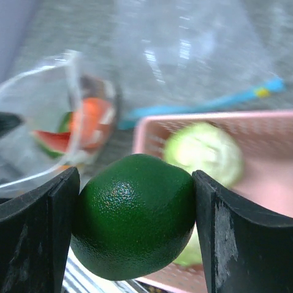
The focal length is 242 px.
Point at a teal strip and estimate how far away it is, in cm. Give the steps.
Location: (209, 103)
Endpoints: (120, 122), (284, 84)
Apparent span = sqrt((284 - 120)^2 + (122 - 84)^2) = 168 px
Physical span: about 26.9 cm
Distance = focal length * physical span / apparent span = 242 * 26.9 / 168 = 38.7 cm
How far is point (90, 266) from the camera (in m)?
0.117
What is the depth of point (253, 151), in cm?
33.6
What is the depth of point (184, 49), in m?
0.415
